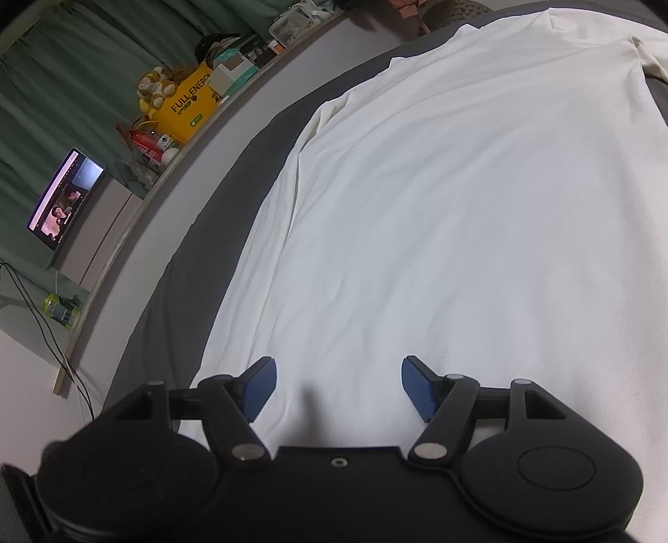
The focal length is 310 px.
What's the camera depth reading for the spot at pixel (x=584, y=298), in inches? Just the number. 4.4
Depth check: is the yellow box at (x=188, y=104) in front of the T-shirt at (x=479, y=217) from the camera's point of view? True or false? False.
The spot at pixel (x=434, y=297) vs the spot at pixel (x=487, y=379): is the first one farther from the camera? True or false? True.
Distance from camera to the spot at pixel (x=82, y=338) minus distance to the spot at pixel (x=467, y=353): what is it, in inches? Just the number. 16.9
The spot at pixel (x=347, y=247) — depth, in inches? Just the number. 9.7
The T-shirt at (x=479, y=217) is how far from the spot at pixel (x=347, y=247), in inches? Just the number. 4.3
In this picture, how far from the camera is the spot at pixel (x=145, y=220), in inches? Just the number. 26.1
